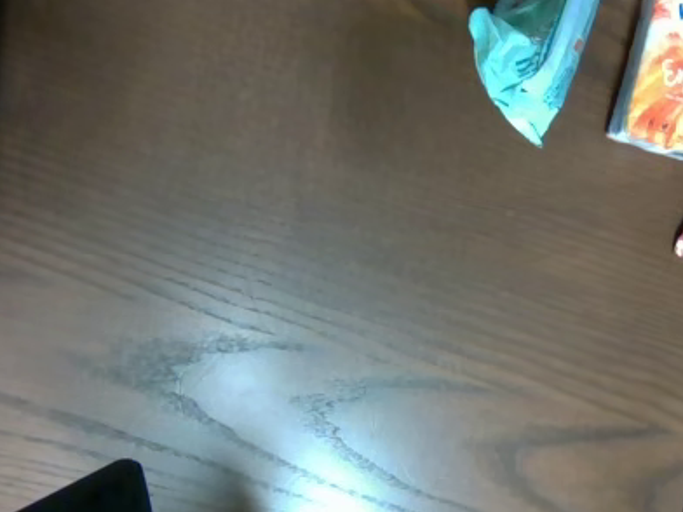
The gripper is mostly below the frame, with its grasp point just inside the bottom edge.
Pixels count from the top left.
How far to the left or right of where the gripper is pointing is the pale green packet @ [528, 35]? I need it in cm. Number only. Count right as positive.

5.3

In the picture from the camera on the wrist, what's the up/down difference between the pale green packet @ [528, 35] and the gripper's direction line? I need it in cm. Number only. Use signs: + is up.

6.3

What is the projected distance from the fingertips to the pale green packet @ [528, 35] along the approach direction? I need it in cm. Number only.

22.0

